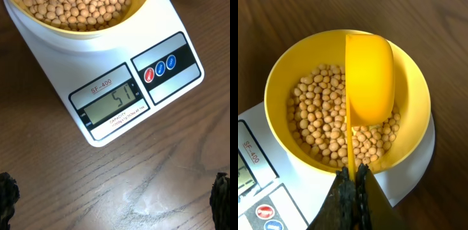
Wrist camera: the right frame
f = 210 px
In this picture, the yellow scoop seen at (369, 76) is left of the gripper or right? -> Right, as far as I can tell.
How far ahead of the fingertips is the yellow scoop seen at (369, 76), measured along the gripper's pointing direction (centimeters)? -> About 4.5cm.
